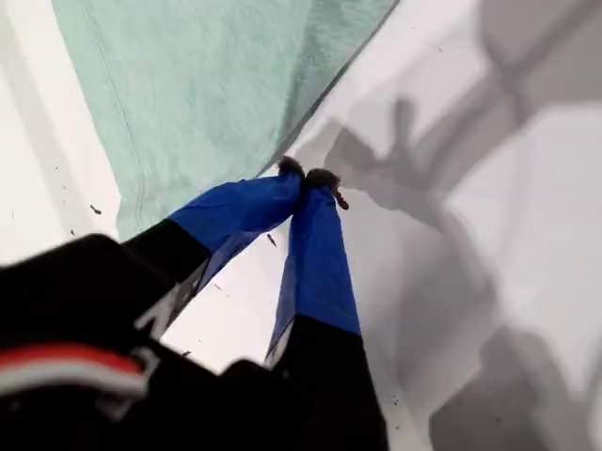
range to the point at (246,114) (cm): 19.6
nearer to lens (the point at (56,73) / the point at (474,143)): point at (474,143)
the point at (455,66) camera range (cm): 15.1
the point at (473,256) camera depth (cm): 16.2
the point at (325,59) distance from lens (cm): 17.2
